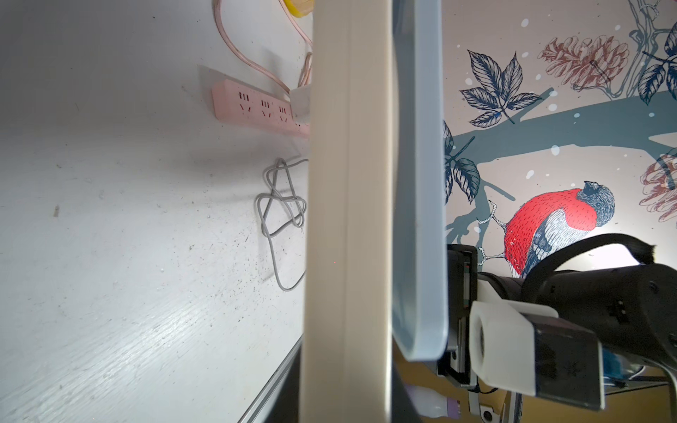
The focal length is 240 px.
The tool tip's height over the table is 0.221 metres.
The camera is 0.264 metres above the table.
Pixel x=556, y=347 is 0.305 metres above the table.
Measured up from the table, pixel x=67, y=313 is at 0.000 metres.
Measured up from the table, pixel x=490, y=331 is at 0.280 metres.
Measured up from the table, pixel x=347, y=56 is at 0.246 metres.
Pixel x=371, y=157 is 0.250 metres above the table.
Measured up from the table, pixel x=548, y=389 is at 0.299 metres.
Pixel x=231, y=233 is 0.000 metres above the table.
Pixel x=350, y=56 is 0.246 metres above the table.
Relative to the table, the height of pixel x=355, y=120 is 0.247 metres.
